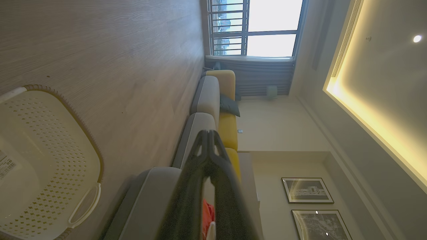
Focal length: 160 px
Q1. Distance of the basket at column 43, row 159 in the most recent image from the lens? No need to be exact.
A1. 0.4 m.

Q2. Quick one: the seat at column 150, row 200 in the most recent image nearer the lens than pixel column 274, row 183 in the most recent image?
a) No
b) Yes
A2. b)

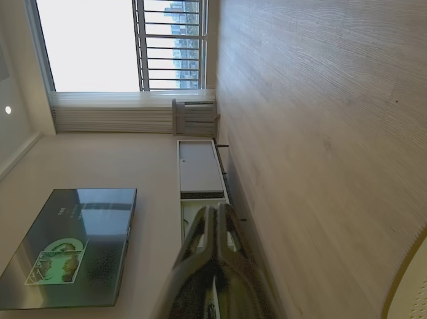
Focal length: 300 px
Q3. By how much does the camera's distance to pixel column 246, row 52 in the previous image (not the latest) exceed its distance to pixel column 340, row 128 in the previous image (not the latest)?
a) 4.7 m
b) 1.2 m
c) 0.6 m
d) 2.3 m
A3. b)

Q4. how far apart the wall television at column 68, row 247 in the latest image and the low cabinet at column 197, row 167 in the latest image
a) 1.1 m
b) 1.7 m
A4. a)

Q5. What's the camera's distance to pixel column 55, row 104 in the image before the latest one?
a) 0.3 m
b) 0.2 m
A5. a)

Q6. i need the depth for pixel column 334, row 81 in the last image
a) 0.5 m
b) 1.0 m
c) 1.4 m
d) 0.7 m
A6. b)

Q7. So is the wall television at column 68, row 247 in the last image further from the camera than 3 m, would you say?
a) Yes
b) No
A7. b)

